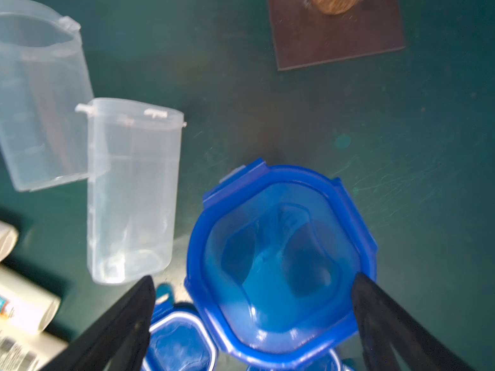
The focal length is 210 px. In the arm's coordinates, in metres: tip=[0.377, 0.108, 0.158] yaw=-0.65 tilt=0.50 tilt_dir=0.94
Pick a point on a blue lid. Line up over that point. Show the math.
Blue lid: pixel (285, 309)
Going straight down, the gripper lands at: (250, 283)
Error right in the picture ≈ 0.016 m
Error up in the picture ≈ -0.010 m
Picture right, in the arm's axes = (cos(yaw), sin(yaw)) = (cos(-0.65), sin(-0.65)) = (0.796, -0.605)
Picture up, in the arm's axes = (-sin(yaw), cos(yaw)) = (0.605, 0.796)
Move = error right × picture right + error up × picture up = 0.016 × (0.796, -0.605) + (-0.010) × (0.605, 0.796) = (0.007, -0.018) m
Goal = tip + move = (0.377, 0.108) + (0.007, -0.018) = (0.384, 0.090) m
Length of the move = √(0.007² + (-0.018)²) = 0.019 m
Lined up already (within 0.02 m)? 0.019 < 0.02, so yes
